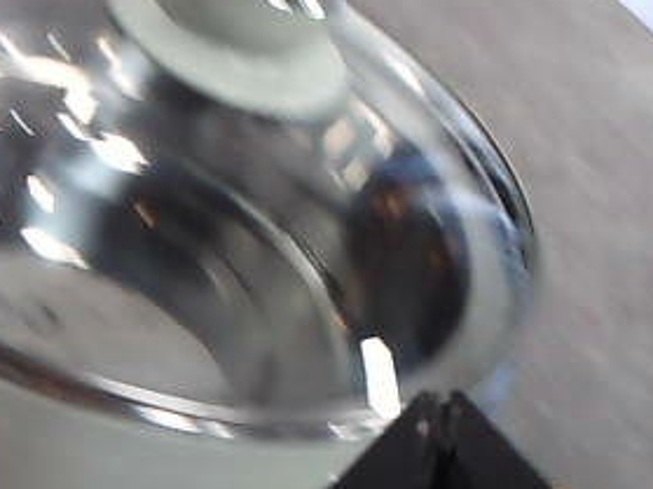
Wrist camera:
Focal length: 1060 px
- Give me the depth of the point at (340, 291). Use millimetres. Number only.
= 395
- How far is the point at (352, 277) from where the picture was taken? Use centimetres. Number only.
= 39.1
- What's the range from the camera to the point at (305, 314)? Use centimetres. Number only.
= 39.5
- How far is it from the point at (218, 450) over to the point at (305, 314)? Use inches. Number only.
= 6.7
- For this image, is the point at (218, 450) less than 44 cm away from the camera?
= yes
